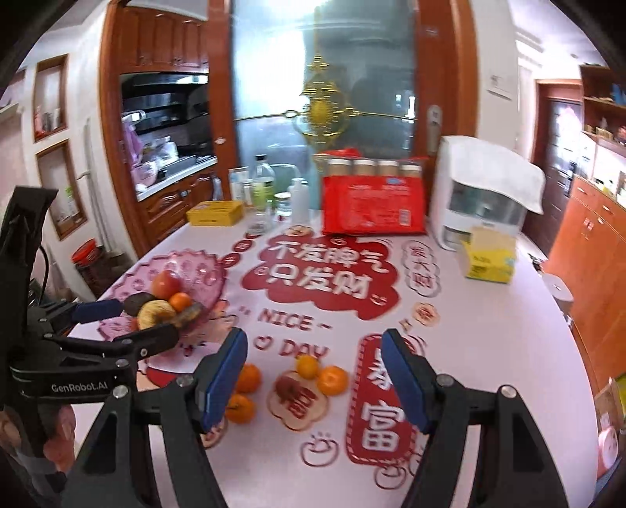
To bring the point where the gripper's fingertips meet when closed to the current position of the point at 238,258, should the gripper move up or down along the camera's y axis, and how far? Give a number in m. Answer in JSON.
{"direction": "up", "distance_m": 0.063}

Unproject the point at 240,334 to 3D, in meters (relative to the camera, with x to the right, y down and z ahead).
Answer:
(-0.036, 0.032, 0.110)

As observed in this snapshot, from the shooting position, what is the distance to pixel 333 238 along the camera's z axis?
62.6 centimetres

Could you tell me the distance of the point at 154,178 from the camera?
125.4 centimetres

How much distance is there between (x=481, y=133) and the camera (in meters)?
0.493

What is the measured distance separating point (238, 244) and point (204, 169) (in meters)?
1.508

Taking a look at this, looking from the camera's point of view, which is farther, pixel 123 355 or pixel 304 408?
pixel 304 408

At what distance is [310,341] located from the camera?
365 millimetres

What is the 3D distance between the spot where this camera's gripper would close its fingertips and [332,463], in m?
0.209

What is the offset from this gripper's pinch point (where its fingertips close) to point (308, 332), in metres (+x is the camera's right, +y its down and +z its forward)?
(-0.011, 0.067, 0.250)

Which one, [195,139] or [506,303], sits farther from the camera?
[195,139]

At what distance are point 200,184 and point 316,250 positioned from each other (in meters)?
1.594

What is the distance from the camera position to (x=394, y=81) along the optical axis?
1.692 feet

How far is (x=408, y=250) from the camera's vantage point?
573mm

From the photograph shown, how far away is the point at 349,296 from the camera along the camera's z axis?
1.470ft

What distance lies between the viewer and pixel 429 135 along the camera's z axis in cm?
57.2

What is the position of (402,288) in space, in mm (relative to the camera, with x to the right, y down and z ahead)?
(177, 39, 458)

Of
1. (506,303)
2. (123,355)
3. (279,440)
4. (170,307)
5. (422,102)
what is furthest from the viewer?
(422,102)

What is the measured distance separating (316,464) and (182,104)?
2.741m

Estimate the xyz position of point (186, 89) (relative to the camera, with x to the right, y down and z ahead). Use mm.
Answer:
(-1241, -1748, 1578)

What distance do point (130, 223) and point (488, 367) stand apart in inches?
63.93

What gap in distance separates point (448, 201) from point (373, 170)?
206 millimetres

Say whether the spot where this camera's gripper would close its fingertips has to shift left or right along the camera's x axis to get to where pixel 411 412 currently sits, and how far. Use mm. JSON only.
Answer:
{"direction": "right", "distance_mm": 35}

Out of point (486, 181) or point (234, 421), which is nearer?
point (234, 421)

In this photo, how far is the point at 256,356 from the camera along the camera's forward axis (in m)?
0.341

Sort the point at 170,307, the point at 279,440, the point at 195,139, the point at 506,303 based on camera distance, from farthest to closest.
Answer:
the point at 195,139, the point at 506,303, the point at 170,307, the point at 279,440

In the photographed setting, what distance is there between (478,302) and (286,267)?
0.426 meters
